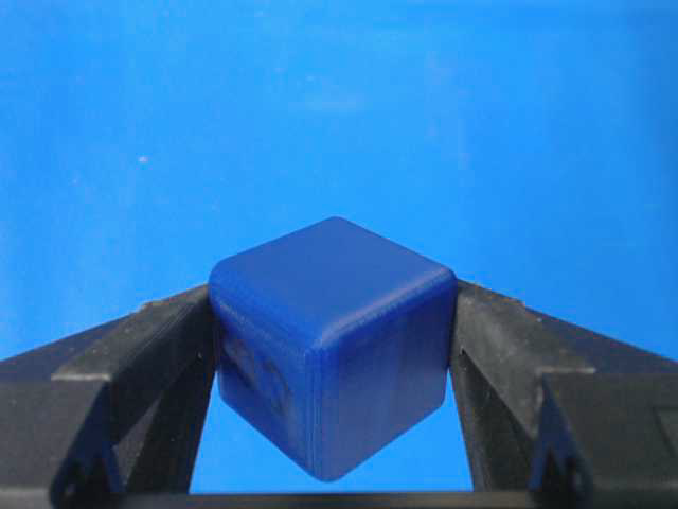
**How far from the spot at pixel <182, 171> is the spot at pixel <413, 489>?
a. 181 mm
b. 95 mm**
a. 181 mm

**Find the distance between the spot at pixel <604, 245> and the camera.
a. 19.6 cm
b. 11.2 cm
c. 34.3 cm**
c. 34.3 cm

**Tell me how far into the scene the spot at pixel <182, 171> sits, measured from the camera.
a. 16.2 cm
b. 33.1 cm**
b. 33.1 cm

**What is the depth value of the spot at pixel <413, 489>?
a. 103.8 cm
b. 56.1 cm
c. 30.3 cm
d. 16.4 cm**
c. 30.3 cm

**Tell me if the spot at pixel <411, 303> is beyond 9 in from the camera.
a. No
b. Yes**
a. No

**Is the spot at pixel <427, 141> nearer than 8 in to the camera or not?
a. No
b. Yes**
a. No

